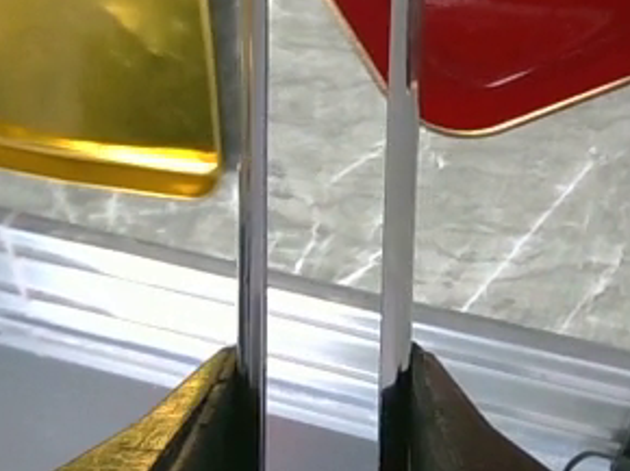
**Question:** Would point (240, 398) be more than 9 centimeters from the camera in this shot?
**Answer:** Yes

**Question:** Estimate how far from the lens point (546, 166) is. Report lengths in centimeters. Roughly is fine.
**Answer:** Approx. 30 centimeters

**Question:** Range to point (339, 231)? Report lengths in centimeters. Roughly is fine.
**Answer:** Approx. 35 centimeters

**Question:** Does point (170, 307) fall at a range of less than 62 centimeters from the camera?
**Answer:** Yes

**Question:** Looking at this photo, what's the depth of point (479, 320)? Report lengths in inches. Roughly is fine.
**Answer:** Approx. 14 inches

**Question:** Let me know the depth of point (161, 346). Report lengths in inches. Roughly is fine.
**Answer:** Approx. 17 inches

